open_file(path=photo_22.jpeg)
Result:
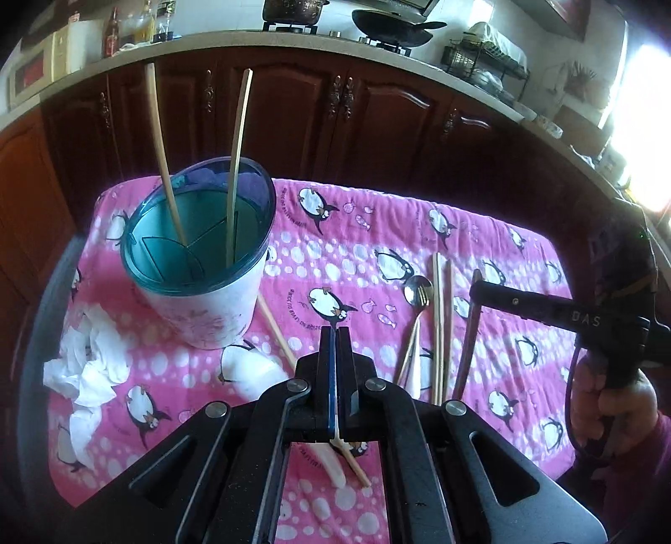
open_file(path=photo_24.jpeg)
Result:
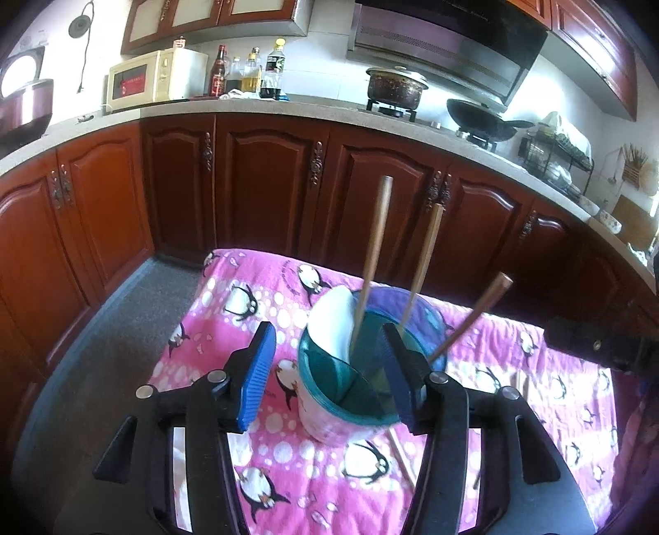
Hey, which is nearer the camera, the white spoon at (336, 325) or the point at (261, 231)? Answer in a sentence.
Looking at the white spoon at (336, 325) and the point at (261, 231), the camera sits closer to the white spoon at (336, 325).
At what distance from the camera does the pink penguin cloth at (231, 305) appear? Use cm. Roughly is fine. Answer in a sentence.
Measured from the camera, the pink penguin cloth at (231, 305) is 32 cm away.
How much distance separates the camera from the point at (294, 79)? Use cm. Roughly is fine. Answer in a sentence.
The depth of the point at (294, 79) is 103 cm.
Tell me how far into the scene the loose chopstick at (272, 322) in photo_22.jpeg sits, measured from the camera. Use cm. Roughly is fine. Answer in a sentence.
Looking through the camera, the loose chopstick at (272, 322) in photo_22.jpeg is about 26 cm away.
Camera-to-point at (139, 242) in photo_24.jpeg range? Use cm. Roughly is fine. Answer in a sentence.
From where the picture was taken, the point at (139, 242) in photo_24.jpeg is about 94 cm away.
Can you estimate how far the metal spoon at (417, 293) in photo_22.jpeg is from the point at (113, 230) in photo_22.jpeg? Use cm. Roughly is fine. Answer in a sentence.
In the real scene, the point at (113, 230) in photo_22.jpeg and the metal spoon at (417, 293) in photo_22.jpeg are separated by 42 cm, point to point.
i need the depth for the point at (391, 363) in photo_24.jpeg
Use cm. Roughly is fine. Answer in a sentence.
The camera is separated from the point at (391, 363) in photo_24.jpeg by 9 cm.
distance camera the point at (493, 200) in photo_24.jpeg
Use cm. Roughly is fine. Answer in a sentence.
In camera coordinates, the point at (493, 200) in photo_24.jpeg has a depth of 74 cm.
